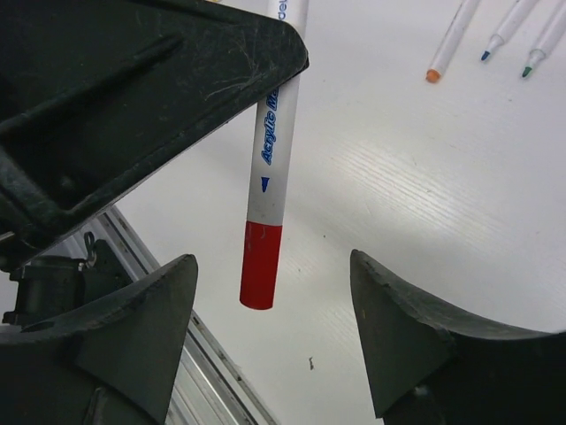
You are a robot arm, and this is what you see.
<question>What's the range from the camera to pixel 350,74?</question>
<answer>Roughly 0.369 meters</answer>
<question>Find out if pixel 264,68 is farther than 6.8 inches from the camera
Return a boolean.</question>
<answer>False</answer>
